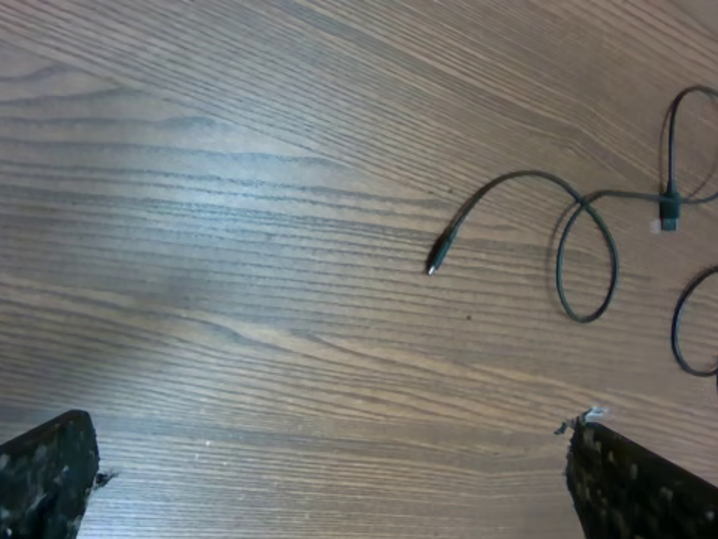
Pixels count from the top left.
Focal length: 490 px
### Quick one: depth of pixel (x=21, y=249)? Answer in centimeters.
26.2 centimeters.

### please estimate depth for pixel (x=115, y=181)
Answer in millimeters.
280 millimeters.

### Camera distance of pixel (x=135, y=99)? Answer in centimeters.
28.0 centimeters.

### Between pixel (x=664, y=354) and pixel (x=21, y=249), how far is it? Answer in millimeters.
582 millimeters.

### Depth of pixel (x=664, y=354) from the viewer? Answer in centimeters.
52.2 centimeters.

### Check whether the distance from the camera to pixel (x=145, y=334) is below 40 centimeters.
Yes.

